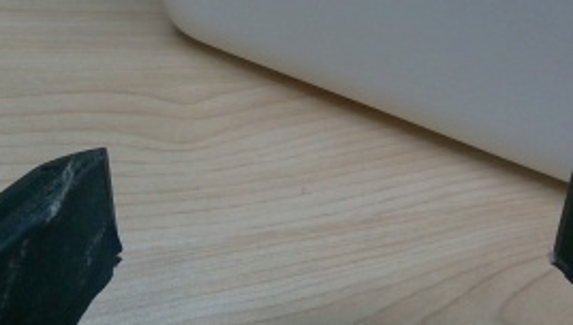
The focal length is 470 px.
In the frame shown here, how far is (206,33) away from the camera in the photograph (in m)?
0.218

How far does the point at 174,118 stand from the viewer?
0.631 feet

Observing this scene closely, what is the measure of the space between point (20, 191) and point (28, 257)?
1.2cm

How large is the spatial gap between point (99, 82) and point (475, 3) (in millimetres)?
154

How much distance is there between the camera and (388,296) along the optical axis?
14.4cm

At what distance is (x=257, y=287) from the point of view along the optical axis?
0.141m

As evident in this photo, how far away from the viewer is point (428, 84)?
17.6 centimetres

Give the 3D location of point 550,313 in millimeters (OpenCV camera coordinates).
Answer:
(84, 48, 146)

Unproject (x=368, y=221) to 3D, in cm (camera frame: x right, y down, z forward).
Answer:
(2.9, 2.1, 16.5)

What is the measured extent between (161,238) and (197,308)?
28 mm

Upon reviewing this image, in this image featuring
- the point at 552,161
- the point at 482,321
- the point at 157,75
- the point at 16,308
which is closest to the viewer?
the point at 16,308

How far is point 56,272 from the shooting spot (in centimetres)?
7.1

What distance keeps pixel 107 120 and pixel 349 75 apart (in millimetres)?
100

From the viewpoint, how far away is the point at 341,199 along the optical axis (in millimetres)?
171

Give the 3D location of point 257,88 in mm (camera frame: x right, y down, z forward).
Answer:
(-13, -34, 215)

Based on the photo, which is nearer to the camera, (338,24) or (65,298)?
(65,298)

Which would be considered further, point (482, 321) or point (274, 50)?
point (274, 50)

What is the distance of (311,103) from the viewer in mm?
212

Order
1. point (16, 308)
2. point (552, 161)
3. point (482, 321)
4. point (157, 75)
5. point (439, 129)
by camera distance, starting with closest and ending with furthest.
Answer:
point (16, 308) → point (482, 321) → point (552, 161) → point (439, 129) → point (157, 75)

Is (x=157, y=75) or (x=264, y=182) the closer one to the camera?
(x=264, y=182)

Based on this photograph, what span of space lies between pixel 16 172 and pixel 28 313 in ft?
0.372

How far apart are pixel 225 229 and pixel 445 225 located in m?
0.079

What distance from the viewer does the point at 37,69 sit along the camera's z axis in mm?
204
